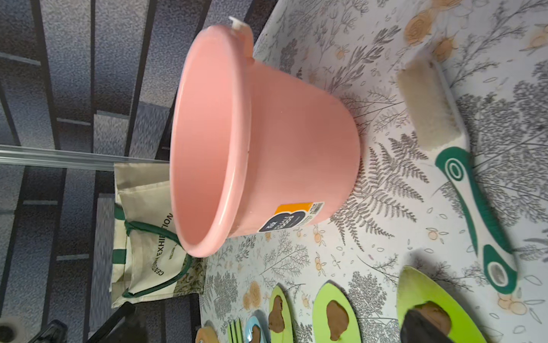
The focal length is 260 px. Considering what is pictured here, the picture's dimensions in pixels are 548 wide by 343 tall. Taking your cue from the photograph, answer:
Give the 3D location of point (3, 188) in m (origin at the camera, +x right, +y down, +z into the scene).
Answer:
(-0.716, 0.044, 0.671)

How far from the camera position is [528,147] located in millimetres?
190

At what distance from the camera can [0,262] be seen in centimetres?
60.2

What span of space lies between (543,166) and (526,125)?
3.0cm

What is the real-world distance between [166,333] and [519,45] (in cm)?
89.3

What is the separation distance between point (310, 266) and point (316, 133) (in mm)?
197

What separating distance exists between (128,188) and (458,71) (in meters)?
0.624

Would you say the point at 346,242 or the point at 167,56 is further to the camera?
the point at 167,56

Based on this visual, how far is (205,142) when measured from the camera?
37.8 centimetres

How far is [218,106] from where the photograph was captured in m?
0.363

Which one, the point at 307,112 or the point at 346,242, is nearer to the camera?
the point at 307,112

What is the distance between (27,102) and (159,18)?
14.81 inches

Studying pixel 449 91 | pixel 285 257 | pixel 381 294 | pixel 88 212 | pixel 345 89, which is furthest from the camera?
pixel 88 212

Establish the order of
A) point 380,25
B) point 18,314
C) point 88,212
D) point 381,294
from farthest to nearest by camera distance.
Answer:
point 88,212 → point 18,314 → point 380,25 → point 381,294

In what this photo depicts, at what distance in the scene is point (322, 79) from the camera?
378mm

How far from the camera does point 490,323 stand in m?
0.199

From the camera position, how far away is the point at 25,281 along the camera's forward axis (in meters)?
0.610

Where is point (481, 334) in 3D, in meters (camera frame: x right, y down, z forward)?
(0.160, 0.118, 0.196)

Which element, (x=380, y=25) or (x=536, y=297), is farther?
(x=380, y=25)

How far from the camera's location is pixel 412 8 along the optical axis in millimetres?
273

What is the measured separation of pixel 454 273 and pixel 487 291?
0.93 inches

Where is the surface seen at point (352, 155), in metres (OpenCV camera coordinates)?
(0.088, -0.016, 0.291)

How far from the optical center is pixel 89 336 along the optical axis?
62.5 cm
